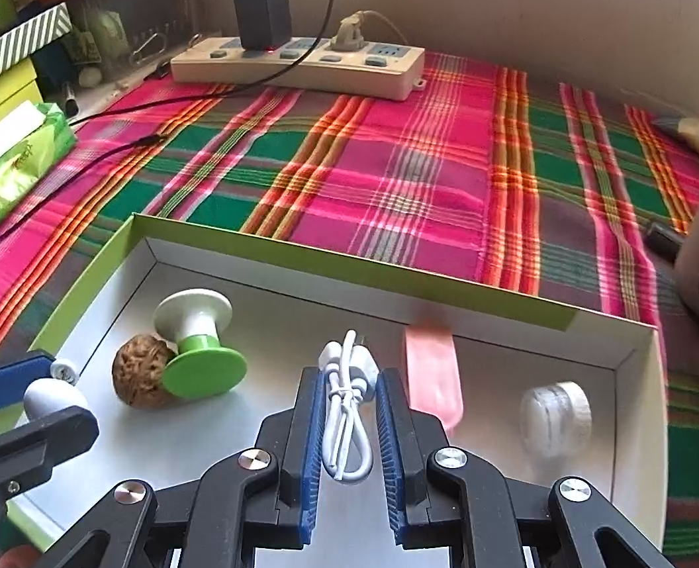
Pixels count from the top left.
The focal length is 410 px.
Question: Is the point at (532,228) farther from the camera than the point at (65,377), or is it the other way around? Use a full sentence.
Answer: Of the point at (532,228) and the point at (65,377), the one sitting further away is the point at (532,228).

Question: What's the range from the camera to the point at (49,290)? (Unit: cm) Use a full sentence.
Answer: The range from the camera to the point at (49,290) is 20 centimeters.

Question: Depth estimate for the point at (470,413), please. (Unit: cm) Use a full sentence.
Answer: Measured from the camera, the point at (470,413) is 15 centimeters away.

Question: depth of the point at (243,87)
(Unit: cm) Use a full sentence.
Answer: The point at (243,87) has a depth from the camera of 34 centimeters.

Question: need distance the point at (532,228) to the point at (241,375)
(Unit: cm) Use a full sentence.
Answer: The 3D distance between the point at (532,228) and the point at (241,375) comes to 17 centimeters.

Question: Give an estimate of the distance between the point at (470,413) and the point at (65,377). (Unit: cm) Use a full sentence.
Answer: In the real scene, the point at (470,413) and the point at (65,377) are separated by 16 centimeters, point to point.

